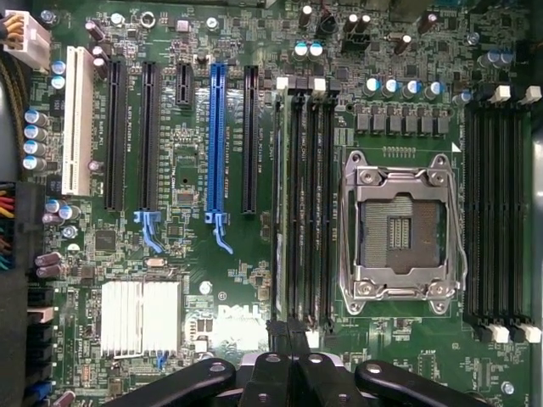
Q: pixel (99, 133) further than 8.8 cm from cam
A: yep
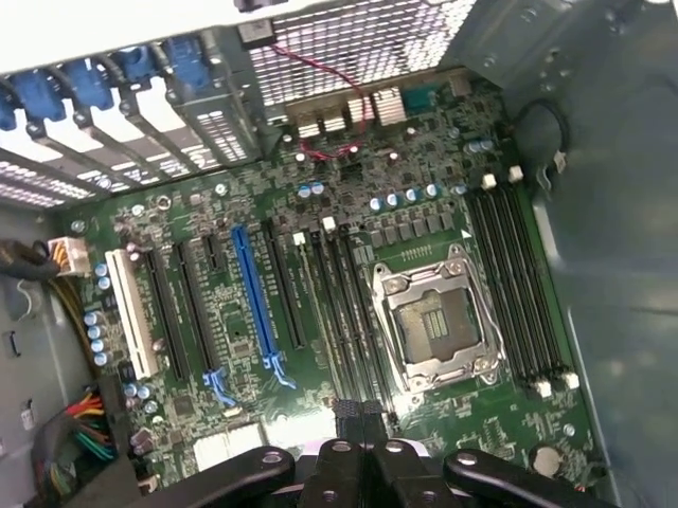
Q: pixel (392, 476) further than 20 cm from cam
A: nope
